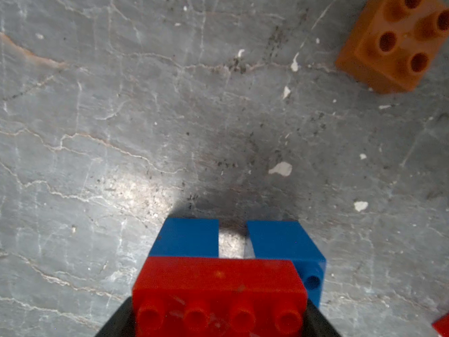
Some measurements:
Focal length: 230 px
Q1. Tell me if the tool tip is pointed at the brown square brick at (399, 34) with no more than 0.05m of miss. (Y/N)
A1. N

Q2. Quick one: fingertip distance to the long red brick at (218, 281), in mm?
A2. The gap is 19mm.

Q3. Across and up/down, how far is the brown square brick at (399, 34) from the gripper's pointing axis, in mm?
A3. Move 73mm to the right and 95mm up.

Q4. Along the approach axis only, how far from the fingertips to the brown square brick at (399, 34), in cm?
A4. 4.6cm.

